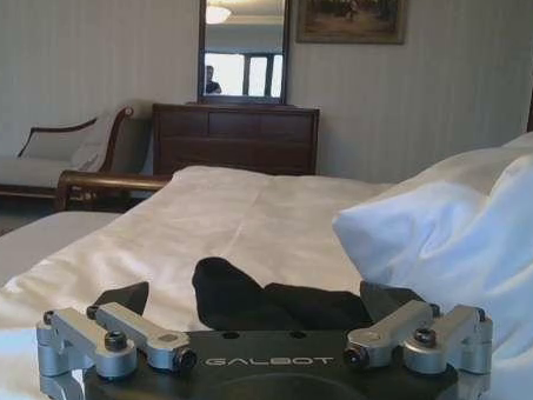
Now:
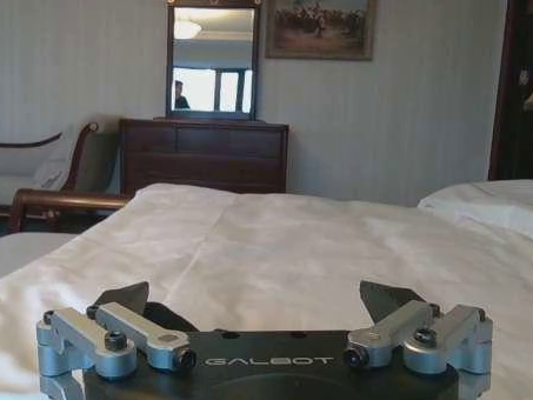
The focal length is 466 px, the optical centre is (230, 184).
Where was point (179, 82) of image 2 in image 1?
[210, 67]
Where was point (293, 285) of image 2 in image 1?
[331, 255]
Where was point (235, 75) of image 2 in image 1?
[265, 60]
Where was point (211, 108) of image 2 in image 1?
[241, 93]
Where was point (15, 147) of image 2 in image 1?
[53, 132]
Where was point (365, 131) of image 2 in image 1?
[396, 115]
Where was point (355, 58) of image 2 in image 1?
[387, 41]
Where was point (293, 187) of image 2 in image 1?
[323, 170]
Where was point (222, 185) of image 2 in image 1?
[253, 168]
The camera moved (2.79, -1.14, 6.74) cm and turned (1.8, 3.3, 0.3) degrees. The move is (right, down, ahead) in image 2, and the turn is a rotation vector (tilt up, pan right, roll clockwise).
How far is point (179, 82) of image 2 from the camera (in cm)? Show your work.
In image 1: (210, 67)
Lens distortion: small
Corrected for the turn = (210, 67) rotated by (-1.8, -3.3, -0.3) degrees = (183, 82)
Shift in x = 183 - 179 = 4 px, too small to triangulate
Depth by eye ≈ 353.7 cm
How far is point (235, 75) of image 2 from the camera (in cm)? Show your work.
In image 1: (265, 60)
Lens distortion: small
Corrected for the turn = (265, 60) rotated by (-1.8, -3.3, -0.3) degrees = (237, 76)
Shift in x = 237 - 235 = 2 px, too small to triangulate
Depth by eye ≈ 351.0 cm
